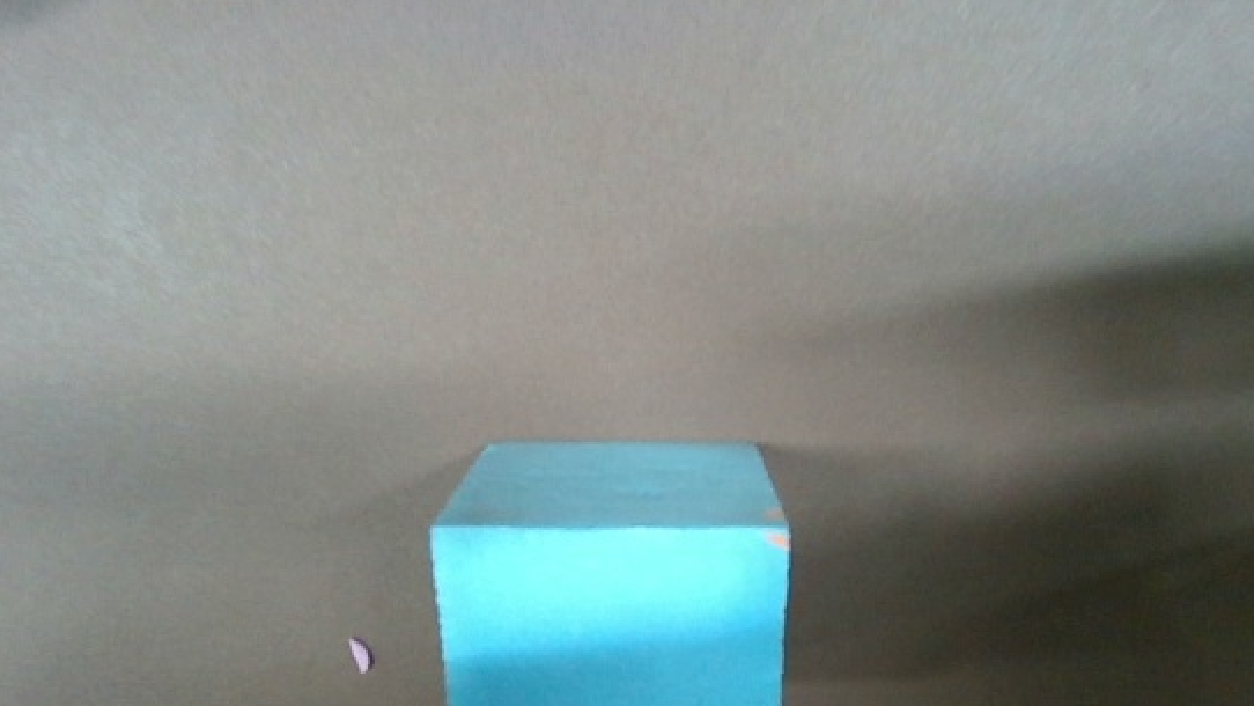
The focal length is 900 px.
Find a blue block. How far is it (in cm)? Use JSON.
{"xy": [614, 577], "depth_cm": 14.6}
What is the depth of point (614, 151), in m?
0.189
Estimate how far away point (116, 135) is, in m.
0.188
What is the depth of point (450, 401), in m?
0.202
